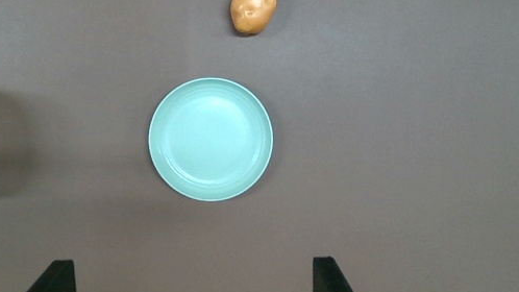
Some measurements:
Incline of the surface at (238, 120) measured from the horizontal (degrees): 4
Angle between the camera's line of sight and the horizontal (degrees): 81
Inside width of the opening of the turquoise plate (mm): 183
